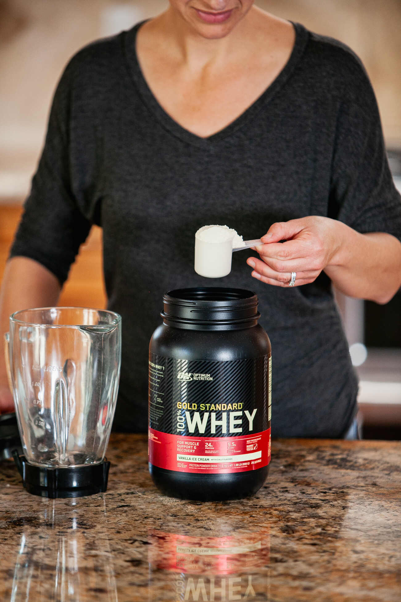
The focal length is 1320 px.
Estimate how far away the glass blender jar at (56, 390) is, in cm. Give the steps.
Edges: (62, 306), (62, 497)
Physical size ≈ 23.4 cm
Apparent size = 497 - 306 = 191 px
Depth = focal length * physical size / apparent size = 1320 * 23.4 / 191 = 161.7 cm
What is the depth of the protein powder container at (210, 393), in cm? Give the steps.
Edges: (210, 287), (210, 500)
Physical size ≈ 25.0 cm
Apparent size = 500 - 287 = 213 px
Depth = focal length * physical size / apparent size = 1320 * 25.0 / 213 = 154.9 cm
